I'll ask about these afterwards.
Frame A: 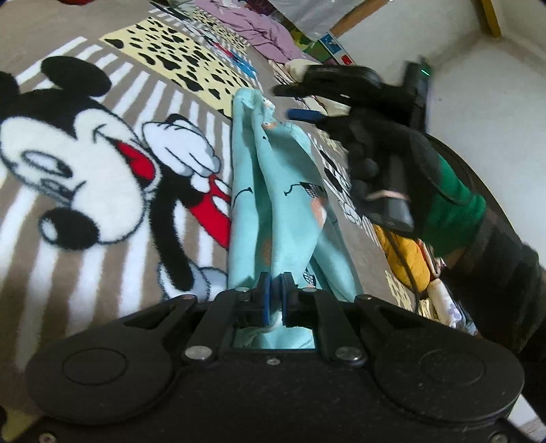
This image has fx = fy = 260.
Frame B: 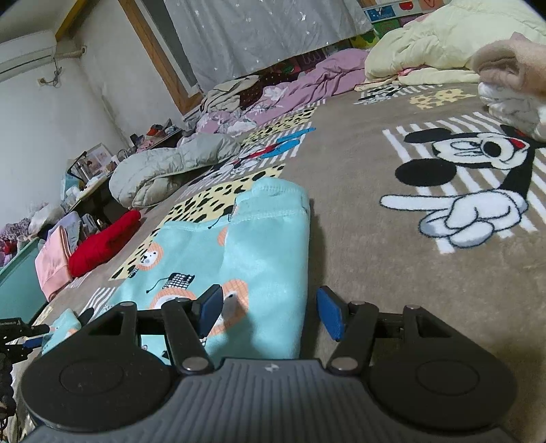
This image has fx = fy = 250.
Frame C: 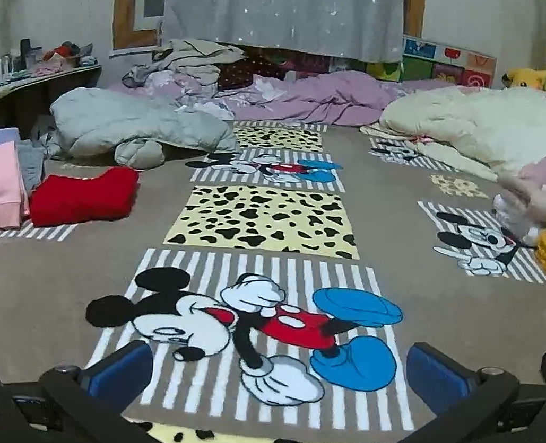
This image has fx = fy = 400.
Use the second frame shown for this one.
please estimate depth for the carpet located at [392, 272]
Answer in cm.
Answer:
Its depth is about 14.8 cm.
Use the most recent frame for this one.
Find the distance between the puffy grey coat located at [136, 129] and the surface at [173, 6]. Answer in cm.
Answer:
Just about 111.7 cm.
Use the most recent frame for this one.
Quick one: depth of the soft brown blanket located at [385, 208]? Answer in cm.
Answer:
Approximately 77.1 cm.
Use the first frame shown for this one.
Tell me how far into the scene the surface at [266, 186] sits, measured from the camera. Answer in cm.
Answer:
Looks like 21.5 cm.
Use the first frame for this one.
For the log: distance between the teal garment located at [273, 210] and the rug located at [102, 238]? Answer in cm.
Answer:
I get 12.4 cm.
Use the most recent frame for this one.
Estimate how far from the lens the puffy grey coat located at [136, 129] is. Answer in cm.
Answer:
About 89.5 cm.
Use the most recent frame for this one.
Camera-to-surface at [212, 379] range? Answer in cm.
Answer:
36.2 cm, roughly.
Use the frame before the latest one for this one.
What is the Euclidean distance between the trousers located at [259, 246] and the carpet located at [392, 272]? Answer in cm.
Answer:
About 9.0 cm, straight-line.
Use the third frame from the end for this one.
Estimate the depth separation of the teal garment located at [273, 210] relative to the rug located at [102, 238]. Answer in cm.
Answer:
It's 8.7 cm farther away.
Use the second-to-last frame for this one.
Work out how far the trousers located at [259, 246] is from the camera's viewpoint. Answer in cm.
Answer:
The trousers located at [259, 246] sit about 17.3 cm away.
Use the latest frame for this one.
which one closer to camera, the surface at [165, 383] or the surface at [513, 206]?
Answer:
It looks like the surface at [165, 383] is nearer.
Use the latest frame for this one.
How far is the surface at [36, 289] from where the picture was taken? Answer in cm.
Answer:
It's roughly 46.4 cm from the lens.
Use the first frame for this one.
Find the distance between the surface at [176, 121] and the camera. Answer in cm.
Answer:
It's about 21.3 cm away.
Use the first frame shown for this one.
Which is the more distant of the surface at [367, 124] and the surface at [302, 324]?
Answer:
The surface at [367, 124] is the more distant one.
